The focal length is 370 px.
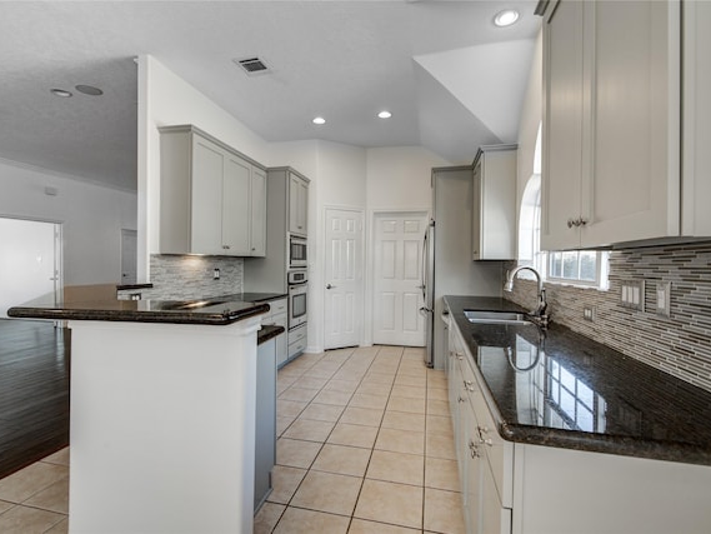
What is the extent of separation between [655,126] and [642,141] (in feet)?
0.18

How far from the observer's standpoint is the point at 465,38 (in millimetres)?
2711

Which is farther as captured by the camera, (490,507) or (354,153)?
(354,153)

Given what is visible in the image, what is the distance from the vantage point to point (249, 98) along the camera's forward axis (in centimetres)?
371

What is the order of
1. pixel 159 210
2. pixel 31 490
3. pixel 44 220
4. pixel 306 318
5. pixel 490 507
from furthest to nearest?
pixel 44 220, pixel 306 318, pixel 159 210, pixel 31 490, pixel 490 507

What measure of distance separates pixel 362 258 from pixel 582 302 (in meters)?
3.63

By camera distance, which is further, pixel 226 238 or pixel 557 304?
pixel 226 238

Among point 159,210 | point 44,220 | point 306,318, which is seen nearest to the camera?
point 159,210

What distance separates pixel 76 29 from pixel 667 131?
3.45 m

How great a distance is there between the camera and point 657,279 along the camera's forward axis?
1.33m

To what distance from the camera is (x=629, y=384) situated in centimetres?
115

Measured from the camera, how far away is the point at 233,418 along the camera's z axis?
132 cm

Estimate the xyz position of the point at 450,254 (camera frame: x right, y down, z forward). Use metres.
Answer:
(1.09, -0.14, 4.26)

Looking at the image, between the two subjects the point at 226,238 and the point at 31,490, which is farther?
the point at 226,238

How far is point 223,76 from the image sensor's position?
3272 mm

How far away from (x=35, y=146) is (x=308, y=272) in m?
4.22

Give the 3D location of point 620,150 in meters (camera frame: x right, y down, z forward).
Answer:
(0.68, -0.30, 0.96)

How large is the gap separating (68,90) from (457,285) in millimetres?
4477

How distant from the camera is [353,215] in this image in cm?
531

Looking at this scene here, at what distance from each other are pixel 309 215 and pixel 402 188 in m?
1.44

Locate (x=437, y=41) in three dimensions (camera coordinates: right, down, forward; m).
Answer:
(0.62, -1.69, 2.77)

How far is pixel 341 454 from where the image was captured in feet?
7.74

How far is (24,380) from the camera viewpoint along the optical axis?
3538mm
